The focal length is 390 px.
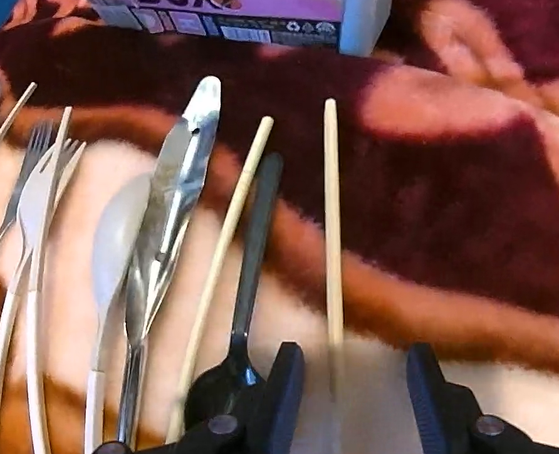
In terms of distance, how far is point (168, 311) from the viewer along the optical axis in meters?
0.136

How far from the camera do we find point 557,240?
11.9 centimetres

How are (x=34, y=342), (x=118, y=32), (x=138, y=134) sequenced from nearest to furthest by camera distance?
(x=34, y=342), (x=138, y=134), (x=118, y=32)

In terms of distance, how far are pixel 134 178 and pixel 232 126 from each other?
0.153ft

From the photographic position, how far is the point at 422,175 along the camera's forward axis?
0.138 metres

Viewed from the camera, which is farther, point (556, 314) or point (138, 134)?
point (138, 134)

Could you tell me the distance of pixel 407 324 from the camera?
0.395 feet

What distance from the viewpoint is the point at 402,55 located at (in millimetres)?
185

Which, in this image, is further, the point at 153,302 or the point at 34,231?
the point at 34,231

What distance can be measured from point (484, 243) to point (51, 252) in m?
0.183

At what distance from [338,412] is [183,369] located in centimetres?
5.5

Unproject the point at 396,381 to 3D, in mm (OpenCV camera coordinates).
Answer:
(37, 51, 115)

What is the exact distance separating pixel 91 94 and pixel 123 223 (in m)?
0.095

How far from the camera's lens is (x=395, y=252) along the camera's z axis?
13.0 cm

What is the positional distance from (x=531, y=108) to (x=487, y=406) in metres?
0.128

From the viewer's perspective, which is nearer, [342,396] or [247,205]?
[342,396]

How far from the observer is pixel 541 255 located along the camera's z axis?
11.9 cm

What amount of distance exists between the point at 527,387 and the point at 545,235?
5.9 cm

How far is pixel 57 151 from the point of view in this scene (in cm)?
16.2

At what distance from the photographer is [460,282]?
0.122 meters

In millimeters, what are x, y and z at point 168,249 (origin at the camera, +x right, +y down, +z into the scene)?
(-42, 8, 139)

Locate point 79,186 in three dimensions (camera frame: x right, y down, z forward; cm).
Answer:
(-9.6, -2.0, 16.4)

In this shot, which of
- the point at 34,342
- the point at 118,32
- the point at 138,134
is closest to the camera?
the point at 34,342
